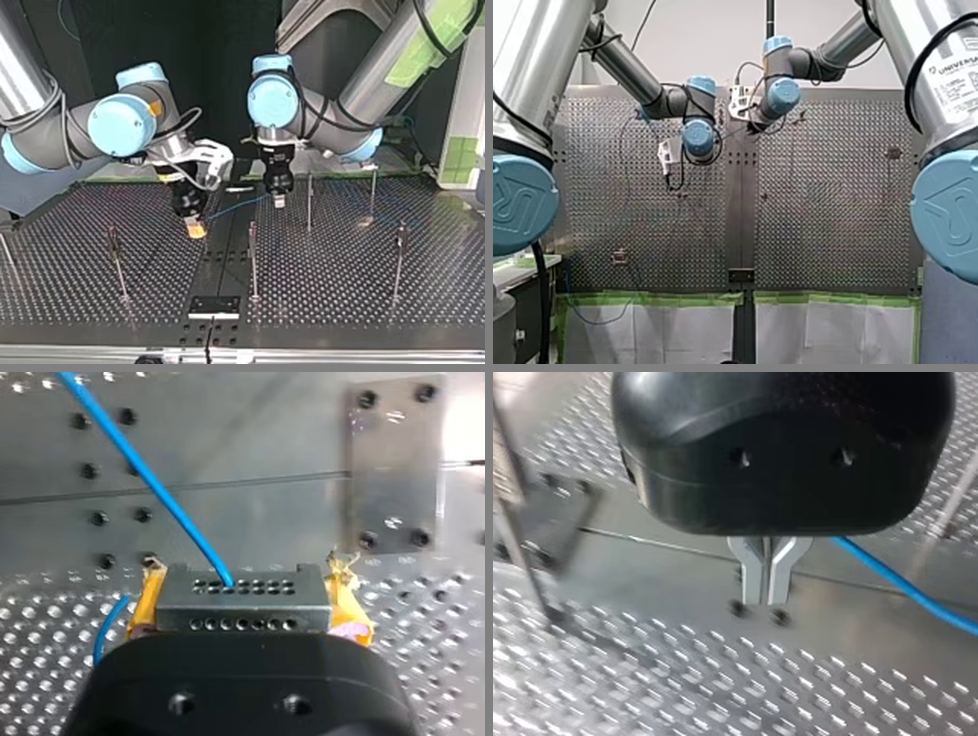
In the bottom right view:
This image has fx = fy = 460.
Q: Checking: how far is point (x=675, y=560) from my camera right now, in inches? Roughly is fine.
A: I'd say 14 inches.
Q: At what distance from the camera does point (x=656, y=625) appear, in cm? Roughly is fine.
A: About 31 centimetres.
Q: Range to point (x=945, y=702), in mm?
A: Roughly 292 millimetres from the viewpoint.
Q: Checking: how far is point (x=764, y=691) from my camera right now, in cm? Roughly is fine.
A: Around 28 centimetres.
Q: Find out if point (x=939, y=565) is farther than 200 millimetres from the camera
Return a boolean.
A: True
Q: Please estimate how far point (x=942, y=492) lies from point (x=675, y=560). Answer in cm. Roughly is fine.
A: Estimated: 26 centimetres.
